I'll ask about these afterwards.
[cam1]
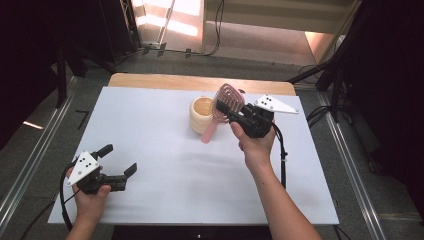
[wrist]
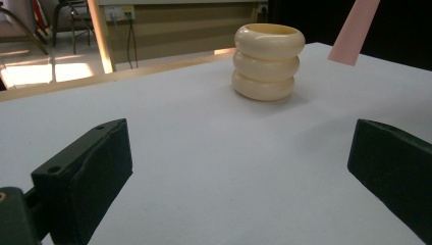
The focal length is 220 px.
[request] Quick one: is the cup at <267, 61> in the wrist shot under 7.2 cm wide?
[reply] No
